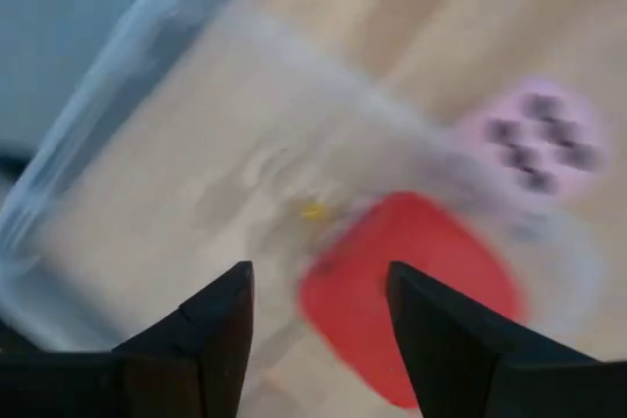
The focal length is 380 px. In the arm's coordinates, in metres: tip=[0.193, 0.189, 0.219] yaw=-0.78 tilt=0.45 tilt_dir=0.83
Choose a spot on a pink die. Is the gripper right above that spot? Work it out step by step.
Pink die: pixel (532, 135)
Where the gripper would land: (300, 260)
Offset right in the picture ≈ 0.197 m
Offset up in the picture ≈ 0.105 m
Picture right, in the arm's axes = (cos(yaw), sin(yaw)) = (cos(-0.78), sin(-0.78)) = (0.711, -0.703)
Picture up, in the arm's axes = (-sin(yaw), cos(yaw)) = (0.703, 0.711)
Move = offset right · picture right + offset up · picture up = 0.197 · (0.711, -0.703) + 0.105 · (0.703, 0.711) = (0.214, -0.064) m
New position = tip + move = (0.193, 0.189) + (0.214, -0.064) = (0.407, 0.125) m
Distance to move = √(0.214² + (-0.064)²) = 0.223 m
Lined up (within 0.02 m)? 0.223 ≥ 0.02, so no
